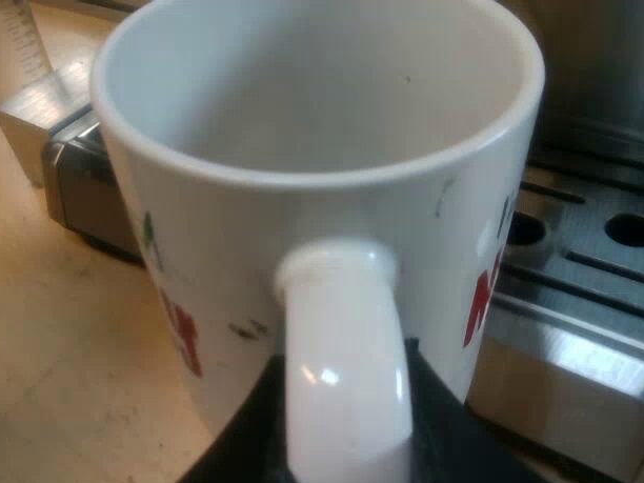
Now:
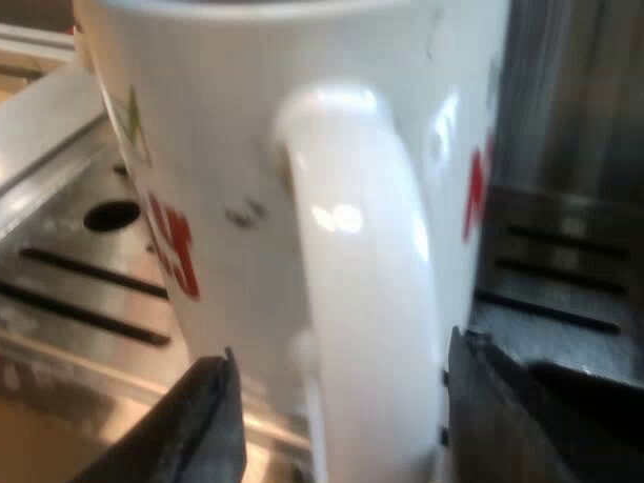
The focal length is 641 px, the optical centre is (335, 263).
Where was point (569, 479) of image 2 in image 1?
on the gripper
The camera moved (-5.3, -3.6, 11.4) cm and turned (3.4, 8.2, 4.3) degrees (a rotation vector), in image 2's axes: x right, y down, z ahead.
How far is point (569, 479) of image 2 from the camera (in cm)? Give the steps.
Same point in image 1: it moves with the camera, so can't triangulate
Depth ≈ 7.6 cm
